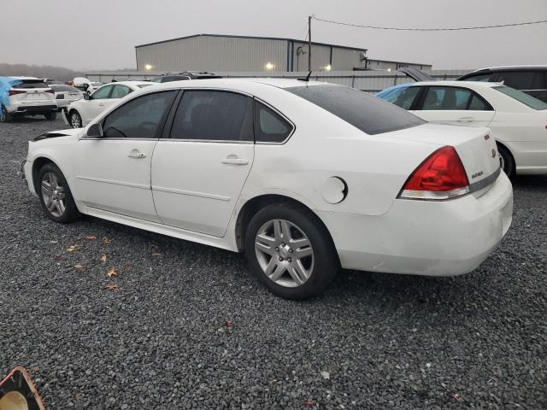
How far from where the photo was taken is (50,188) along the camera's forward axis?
464 cm

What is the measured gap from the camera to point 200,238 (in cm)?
344

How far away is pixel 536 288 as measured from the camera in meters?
3.22

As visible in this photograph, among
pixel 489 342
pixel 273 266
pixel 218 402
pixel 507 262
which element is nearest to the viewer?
pixel 218 402

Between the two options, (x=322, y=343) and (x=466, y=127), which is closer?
(x=322, y=343)

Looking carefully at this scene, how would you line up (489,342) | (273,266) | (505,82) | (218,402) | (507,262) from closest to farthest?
1. (218,402)
2. (489,342)
3. (273,266)
4. (507,262)
5. (505,82)

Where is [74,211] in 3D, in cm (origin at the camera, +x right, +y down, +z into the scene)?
(-213, 7, 454)

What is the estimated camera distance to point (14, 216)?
498 cm

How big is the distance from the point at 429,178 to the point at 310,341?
1.20m

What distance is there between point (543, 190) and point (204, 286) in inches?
211

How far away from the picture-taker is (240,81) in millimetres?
3318

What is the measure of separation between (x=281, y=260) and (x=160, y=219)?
4.14 feet

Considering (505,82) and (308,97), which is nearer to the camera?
(308,97)

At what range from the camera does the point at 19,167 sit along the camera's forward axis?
7.87 meters

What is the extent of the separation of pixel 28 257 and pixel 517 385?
12.7 ft

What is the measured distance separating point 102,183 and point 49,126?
13.0m

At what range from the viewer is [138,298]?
3113 mm

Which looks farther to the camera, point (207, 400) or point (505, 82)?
point (505, 82)

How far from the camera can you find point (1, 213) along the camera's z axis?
511 cm

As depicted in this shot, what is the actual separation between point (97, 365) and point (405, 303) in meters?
2.03

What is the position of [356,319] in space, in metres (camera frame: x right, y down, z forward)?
(0.56, 0.77, 2.83)

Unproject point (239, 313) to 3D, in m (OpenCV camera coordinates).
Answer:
(-0.23, 0.74, 2.92)

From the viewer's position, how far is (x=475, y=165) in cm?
265
